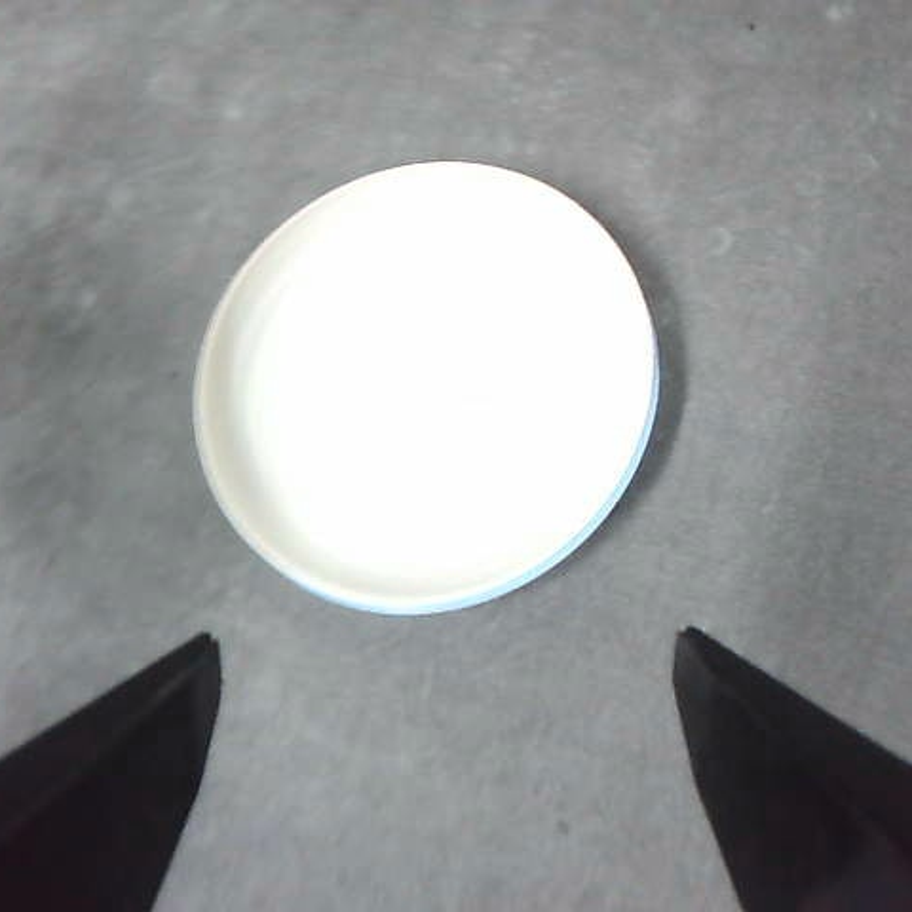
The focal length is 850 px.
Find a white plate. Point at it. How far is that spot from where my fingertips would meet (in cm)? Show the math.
Where the fingertips would meet: pixel (453, 659), depth: about 12.3 cm
White plate: pixel (428, 379), depth: about 39.7 cm
Ahead = object depth - fingertip depth = 39.7 - 12.3 = 27.4 cm
Right of the fingertips: about -0.9 cm
Down from the fingertips: about -6.4 cm
Straight-line distance = sqrt(ahead^2 + right^2 + down^2) = sqrt(27.4^2 + (-0.9)^2 + (-6.4)^2) = 28.2 cm
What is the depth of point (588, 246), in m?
0.380
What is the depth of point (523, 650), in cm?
34.8
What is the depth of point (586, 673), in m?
0.338
